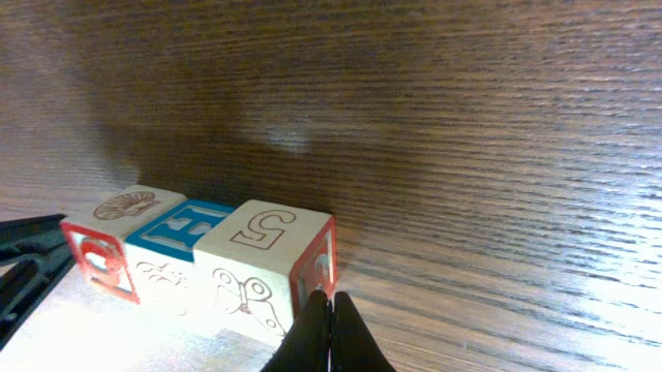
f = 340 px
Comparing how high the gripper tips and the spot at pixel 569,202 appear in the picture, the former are lower.
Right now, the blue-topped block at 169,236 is 5 cm from the gripper tips.
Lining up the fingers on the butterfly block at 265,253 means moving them 2 cm left and 2 cm up.
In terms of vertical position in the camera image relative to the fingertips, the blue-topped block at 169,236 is further up.
